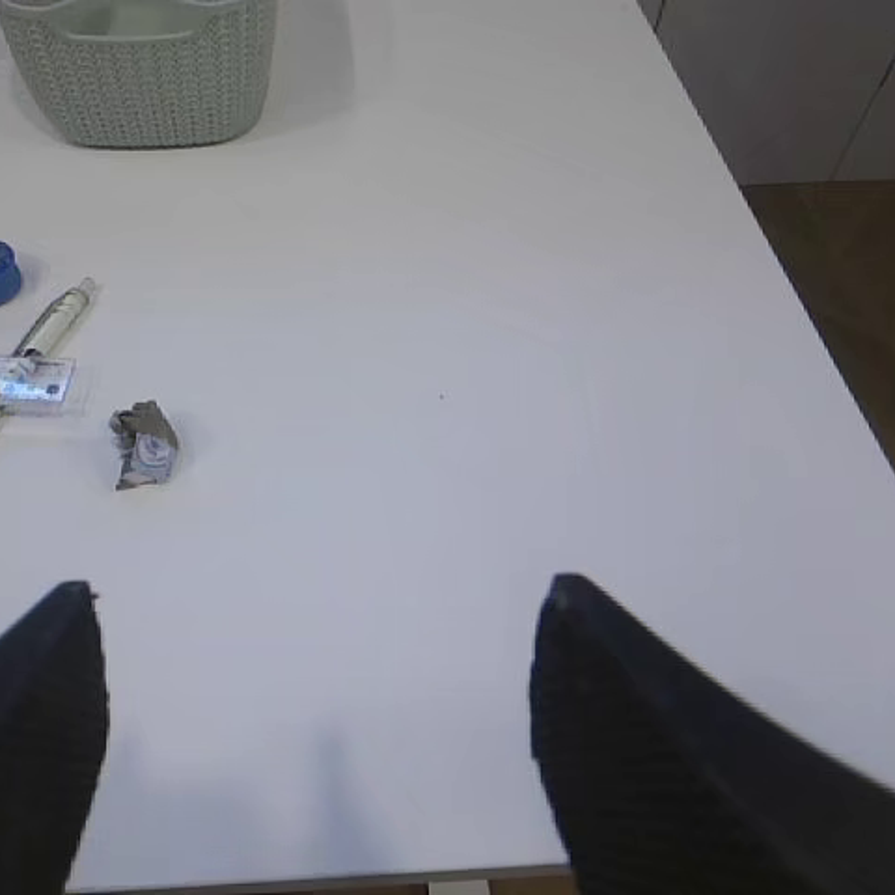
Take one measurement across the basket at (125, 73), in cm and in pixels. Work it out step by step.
True size: about 13.4 cm
Opposite edges: (23, 74), (267, 74)
Apparent size = 267 - 23 = 244 px
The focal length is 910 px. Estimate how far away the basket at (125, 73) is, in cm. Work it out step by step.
Depth = focal length * true size / apparent size = 910 * 13.4 / 244 = 50.0 cm
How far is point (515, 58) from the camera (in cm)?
60.3
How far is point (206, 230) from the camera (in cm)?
49.8
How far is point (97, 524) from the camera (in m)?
0.38
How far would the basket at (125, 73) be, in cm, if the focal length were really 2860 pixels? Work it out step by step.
Depth = focal length * true size / apparent size = 2860 * 13.4 / 244 = 157.1 cm
